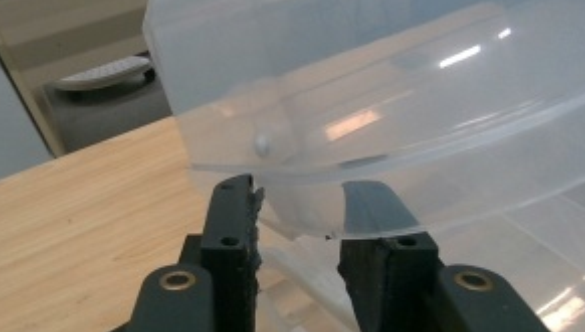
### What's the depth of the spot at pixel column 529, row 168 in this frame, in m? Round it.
About 0.09 m

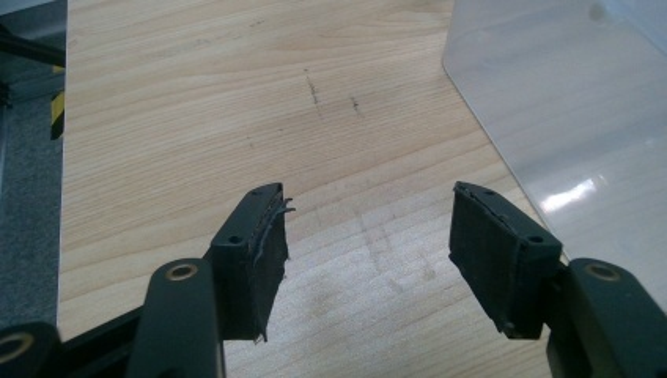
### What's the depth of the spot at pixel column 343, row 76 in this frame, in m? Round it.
About 0.21 m

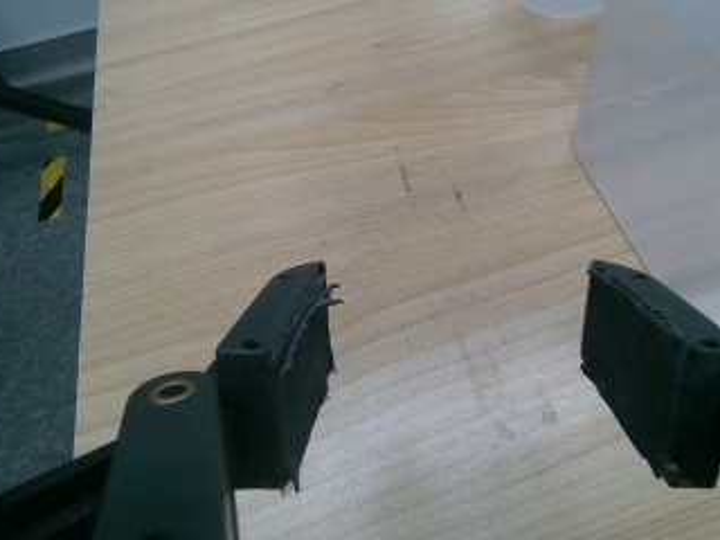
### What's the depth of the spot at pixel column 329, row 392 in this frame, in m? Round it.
About 0.18 m

